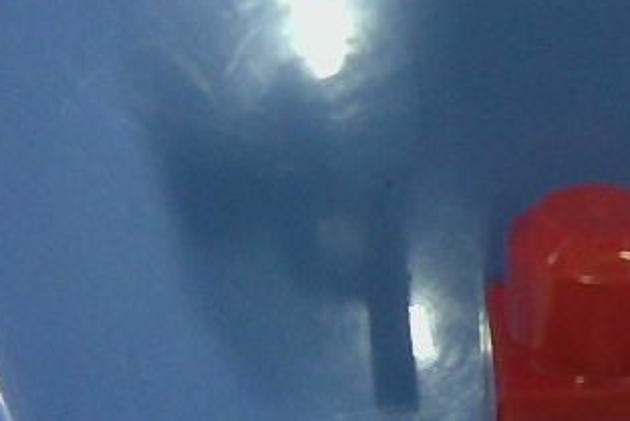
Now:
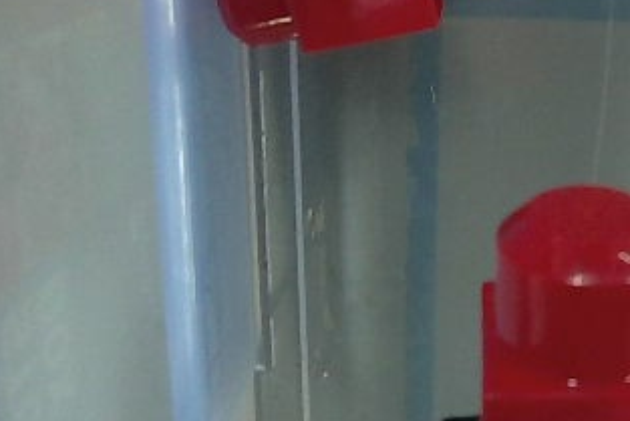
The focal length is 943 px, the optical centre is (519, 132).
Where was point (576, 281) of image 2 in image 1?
moved
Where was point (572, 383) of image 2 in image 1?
moved
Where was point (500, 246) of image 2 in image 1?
moved
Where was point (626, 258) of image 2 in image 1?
moved
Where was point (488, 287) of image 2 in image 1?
moved
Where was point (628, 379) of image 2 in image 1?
moved
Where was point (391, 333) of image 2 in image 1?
out of view
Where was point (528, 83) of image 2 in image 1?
out of view
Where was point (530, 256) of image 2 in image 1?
moved
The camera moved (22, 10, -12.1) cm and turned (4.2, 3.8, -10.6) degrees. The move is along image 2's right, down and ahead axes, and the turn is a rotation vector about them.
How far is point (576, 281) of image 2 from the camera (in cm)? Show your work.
Same point in image 1: it moved, so can't triangulate
Depth by eye ≈ 13.3 cm
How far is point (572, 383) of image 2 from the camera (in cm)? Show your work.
Same point in image 1: it moved, so can't triangulate
Depth by eye ≈ 13.6 cm
